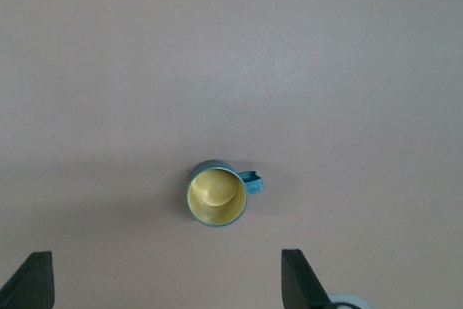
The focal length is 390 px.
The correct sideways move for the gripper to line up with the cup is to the right.
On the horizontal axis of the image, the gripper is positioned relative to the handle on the left.
